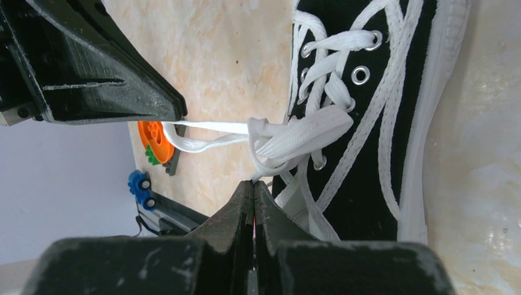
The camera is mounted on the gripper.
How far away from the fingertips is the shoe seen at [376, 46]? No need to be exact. 9 centimeters.
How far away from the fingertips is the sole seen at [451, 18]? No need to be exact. 12 centimeters.
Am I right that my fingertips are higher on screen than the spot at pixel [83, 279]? Yes.
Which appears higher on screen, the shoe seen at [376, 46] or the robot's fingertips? The shoe seen at [376, 46].
